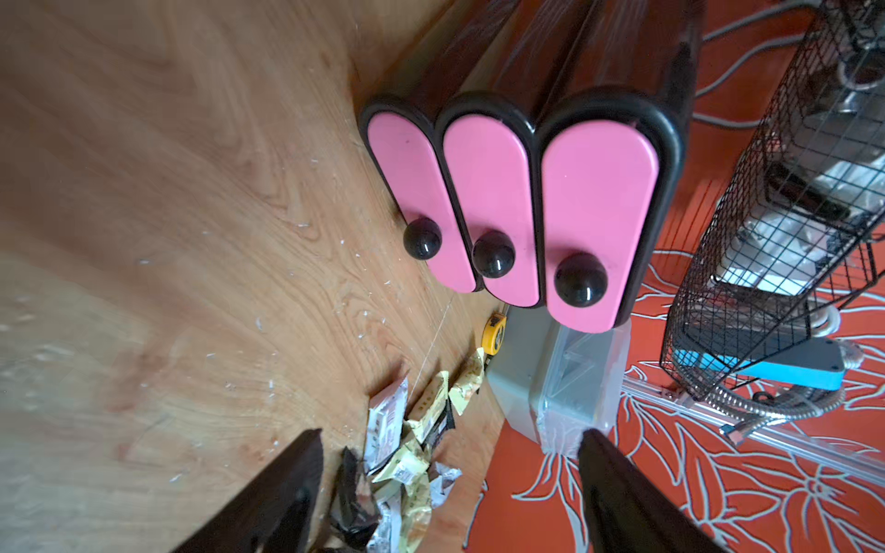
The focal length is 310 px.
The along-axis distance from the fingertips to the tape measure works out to 35.0cm.
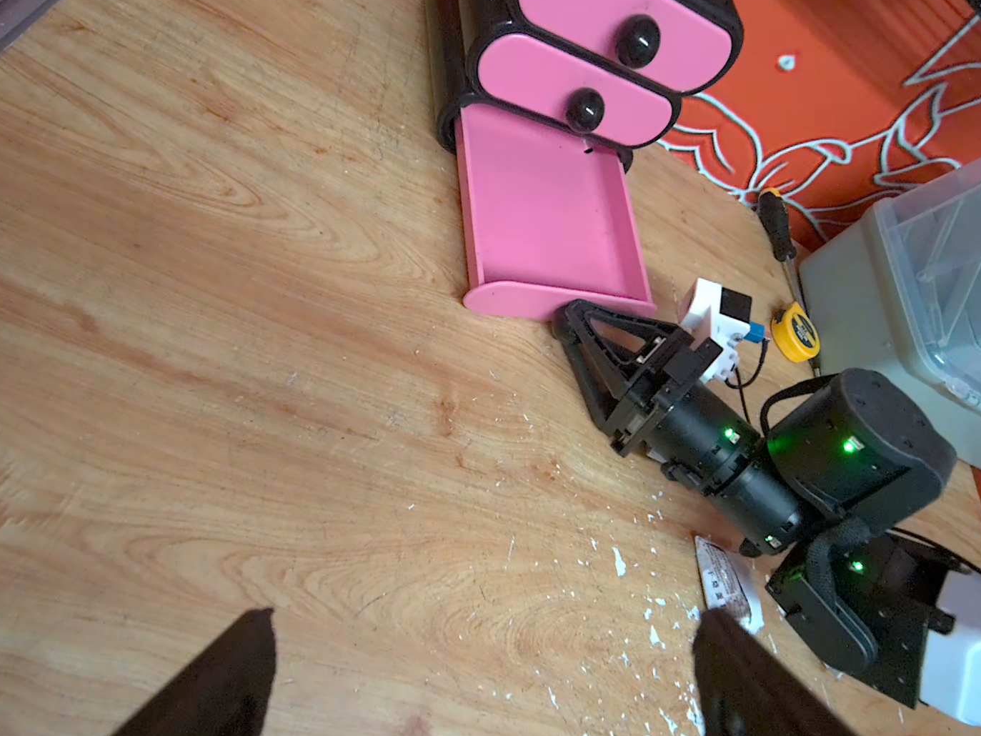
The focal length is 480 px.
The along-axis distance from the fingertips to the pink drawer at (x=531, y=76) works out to 35.5cm.
